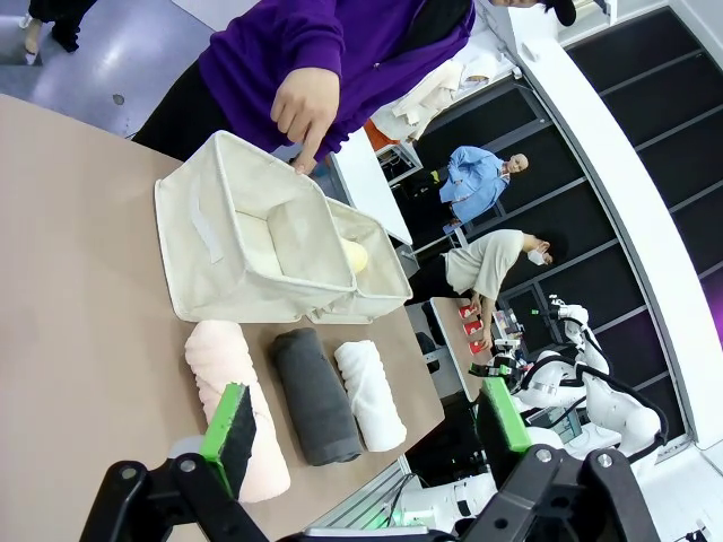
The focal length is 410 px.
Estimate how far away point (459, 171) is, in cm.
280.7
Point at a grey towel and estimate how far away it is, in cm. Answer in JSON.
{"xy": [318, 401], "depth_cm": 56.4}
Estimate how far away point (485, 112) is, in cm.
435.0
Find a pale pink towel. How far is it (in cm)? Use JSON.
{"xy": [217, 349], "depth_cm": 44.0}
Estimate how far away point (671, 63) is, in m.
3.277
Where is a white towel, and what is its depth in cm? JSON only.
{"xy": [382, 428], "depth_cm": 69.8}
